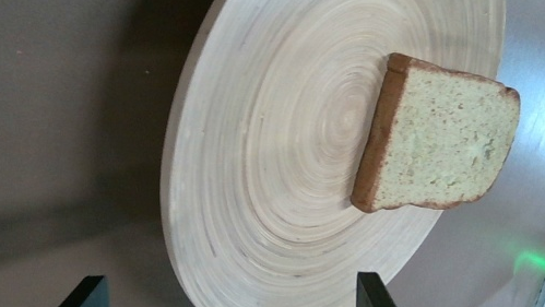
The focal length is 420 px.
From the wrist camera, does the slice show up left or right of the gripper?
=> right
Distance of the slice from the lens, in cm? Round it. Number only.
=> 32
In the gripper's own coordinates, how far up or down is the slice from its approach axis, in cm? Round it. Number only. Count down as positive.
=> -3
